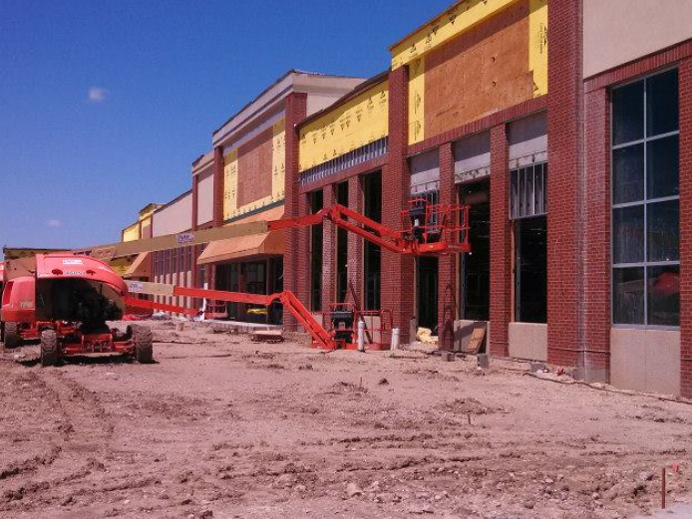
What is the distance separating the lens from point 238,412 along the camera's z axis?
12.4 metres

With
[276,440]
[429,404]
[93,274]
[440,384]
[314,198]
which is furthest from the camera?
[314,198]

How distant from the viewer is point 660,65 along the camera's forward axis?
1495 cm

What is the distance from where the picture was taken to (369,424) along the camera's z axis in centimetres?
1126

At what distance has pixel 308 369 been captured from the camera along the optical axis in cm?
1963

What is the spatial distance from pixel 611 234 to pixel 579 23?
4.83 meters

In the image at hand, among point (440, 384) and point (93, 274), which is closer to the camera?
point (440, 384)

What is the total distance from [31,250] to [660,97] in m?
19.4

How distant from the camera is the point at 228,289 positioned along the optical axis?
152 ft

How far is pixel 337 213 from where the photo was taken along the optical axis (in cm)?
2459

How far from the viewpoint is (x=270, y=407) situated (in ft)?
42.6

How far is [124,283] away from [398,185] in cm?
911

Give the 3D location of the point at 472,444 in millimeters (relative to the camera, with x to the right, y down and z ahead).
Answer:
(1570, 2307, 9841)

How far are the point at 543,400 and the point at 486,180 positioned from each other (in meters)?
8.93

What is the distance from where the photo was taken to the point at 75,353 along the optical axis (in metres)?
20.0

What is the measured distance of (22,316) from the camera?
2197 cm

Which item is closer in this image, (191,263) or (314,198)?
(314,198)

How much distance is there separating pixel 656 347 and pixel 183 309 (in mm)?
16862

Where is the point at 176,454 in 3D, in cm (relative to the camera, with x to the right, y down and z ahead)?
(-194, 225, 917)

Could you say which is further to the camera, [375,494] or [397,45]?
[397,45]

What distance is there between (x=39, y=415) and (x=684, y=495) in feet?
29.8

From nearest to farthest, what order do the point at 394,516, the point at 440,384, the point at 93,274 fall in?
the point at 394,516 < the point at 440,384 < the point at 93,274

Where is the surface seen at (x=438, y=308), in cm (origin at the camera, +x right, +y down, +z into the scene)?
(276, 146, 2368)
